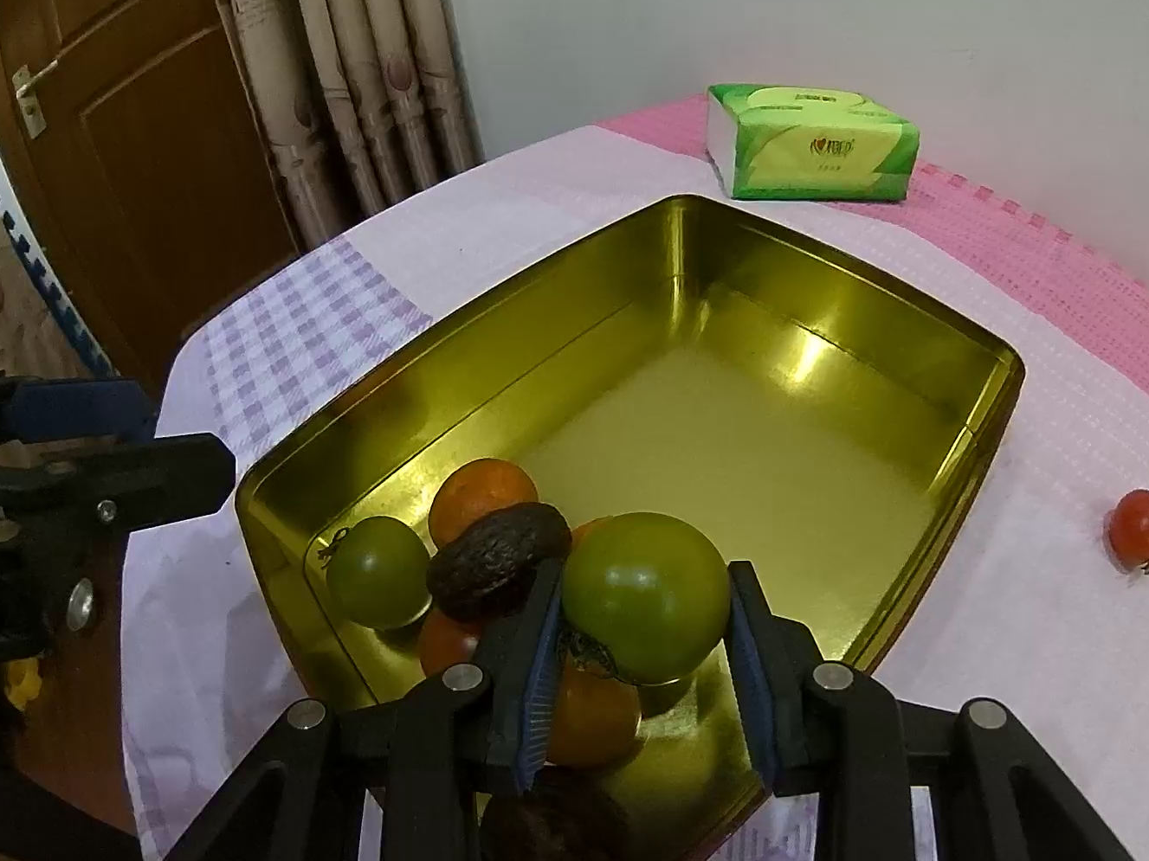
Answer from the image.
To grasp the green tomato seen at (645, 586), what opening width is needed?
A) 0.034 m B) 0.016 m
A
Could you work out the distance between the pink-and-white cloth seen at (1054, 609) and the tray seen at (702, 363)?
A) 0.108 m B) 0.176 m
B
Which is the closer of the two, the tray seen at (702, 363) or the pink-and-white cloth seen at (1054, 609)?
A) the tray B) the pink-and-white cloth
B
